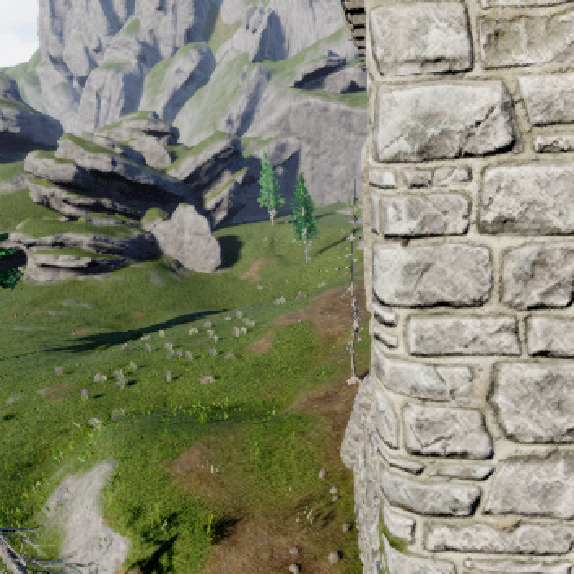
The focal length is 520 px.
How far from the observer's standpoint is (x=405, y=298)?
14.6 feet

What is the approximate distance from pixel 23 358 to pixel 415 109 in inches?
1454

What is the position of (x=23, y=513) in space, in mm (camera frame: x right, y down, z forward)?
(-9425, 8071, 18736)

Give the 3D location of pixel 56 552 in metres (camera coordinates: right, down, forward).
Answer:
(-7.15, 8.19, 16.25)

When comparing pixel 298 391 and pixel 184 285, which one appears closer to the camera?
pixel 298 391

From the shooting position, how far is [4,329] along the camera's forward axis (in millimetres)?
44061

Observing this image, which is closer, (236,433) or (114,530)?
(114,530)

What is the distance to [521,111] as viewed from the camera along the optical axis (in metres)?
3.84

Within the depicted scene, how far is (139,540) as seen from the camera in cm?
1455

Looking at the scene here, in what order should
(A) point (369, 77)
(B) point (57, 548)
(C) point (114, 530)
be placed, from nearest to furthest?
(A) point (369, 77) < (C) point (114, 530) < (B) point (57, 548)

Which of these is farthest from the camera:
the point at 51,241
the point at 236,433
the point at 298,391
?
the point at 51,241

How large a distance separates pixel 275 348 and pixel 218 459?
38.9 ft

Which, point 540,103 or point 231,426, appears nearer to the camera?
point 540,103

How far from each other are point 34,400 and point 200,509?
52.5ft

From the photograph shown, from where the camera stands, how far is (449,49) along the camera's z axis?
12.4ft

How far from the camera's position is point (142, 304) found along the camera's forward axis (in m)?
52.7

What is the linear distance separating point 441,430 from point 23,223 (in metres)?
63.0

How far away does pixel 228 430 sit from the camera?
1951cm

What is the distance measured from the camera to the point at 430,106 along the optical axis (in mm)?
3923

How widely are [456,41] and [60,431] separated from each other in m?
25.0

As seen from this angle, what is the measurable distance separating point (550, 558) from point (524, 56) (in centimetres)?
446

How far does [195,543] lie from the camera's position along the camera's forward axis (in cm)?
1414

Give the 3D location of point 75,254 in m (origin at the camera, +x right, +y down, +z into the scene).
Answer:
(-23.27, -3.61, 57.07)
